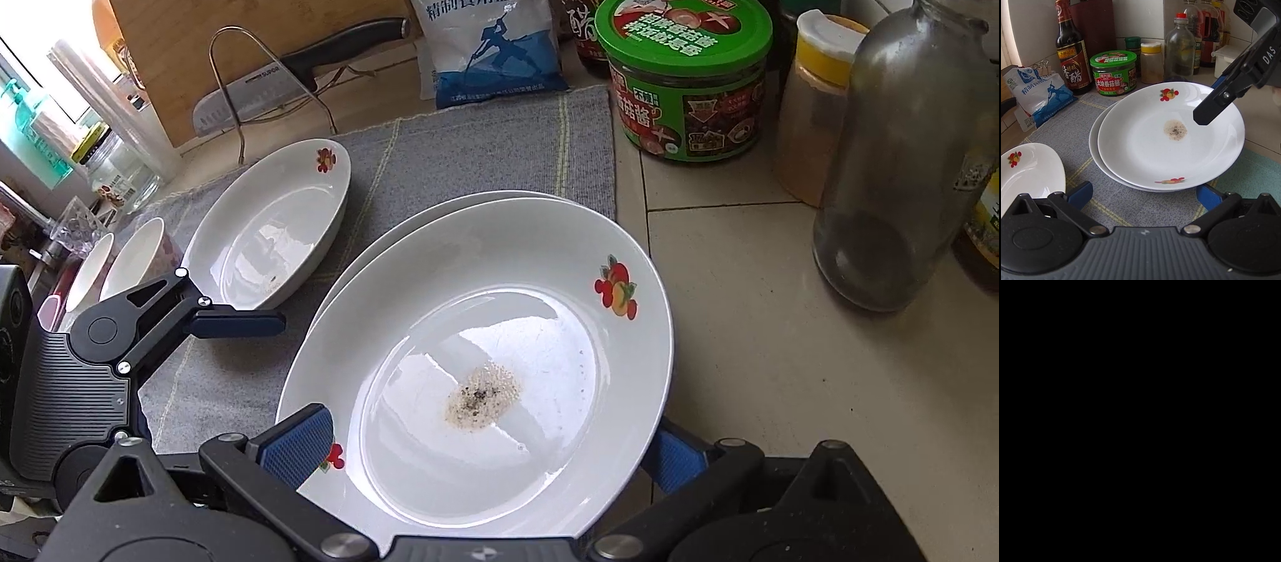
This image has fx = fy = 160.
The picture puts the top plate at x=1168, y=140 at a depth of one hundred ninety millimetres.
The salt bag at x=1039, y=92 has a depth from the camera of two hundred sixty-nine millimetres.
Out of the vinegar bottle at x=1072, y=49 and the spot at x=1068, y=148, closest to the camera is the spot at x=1068, y=148.
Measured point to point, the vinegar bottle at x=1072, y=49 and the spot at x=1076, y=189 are three hundred millimetres apart.
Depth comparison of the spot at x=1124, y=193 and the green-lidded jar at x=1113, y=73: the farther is the green-lidded jar at x=1113, y=73.
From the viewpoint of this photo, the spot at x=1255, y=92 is three hundred forty millimetres away.
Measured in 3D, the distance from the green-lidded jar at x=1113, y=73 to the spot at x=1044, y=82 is one hundred fifty-four millimetres.
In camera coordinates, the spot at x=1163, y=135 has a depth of one hundred ninety-six millimetres.
